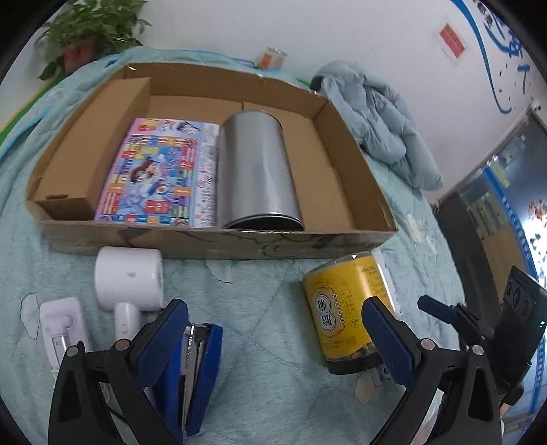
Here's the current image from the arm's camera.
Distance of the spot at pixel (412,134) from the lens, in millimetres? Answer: 511
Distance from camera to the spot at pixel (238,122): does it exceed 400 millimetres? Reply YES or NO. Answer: NO.
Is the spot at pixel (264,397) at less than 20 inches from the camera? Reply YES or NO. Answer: YES.
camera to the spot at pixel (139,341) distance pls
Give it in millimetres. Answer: 66
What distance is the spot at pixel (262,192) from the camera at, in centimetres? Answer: 20.7
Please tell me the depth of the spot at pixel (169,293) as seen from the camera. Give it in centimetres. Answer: 21.2
